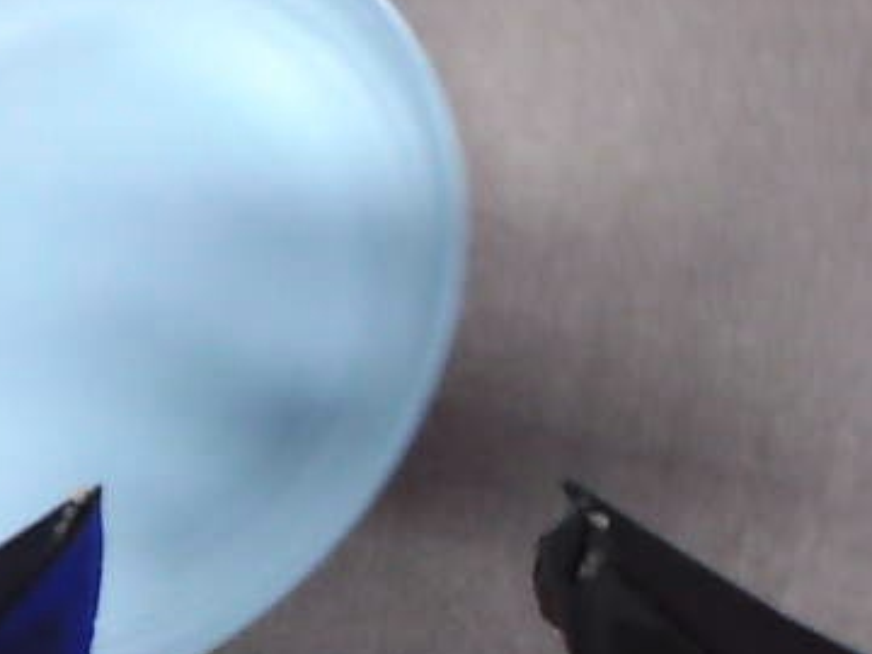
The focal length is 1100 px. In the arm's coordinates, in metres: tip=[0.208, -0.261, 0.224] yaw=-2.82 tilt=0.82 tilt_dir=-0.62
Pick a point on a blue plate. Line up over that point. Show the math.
Blue plate: pixel (59, 214)
Going straight down, the gripper lands at: (747, 574)
Error right in the image ≈ -0.136 m
Error up in the image ≈ 0.093 m
Image right, in the arm's axes = (cos(yaw), sin(yaw)) = (cos(-2.82), sin(-2.82)) = (-0.949, -0.316)
Image up, in the arm's axes = (-sin(yaw), cos(yaw)) = (0.316, -0.949)
Move = error right * image right + error up * image up = -0.136 * (-0.949, -0.316) + 0.093 * (0.316, -0.949) = (0.158, -0.045) m
New position = tip + move = (0.208, -0.261) + (0.158, -0.045) = (0.366, -0.306) m
Distance to move = sqrt(0.158^2 + (-0.045)^2) = 0.164 m
Lined up already (within 0.02 m)? 0.164 >= 0.02, so no
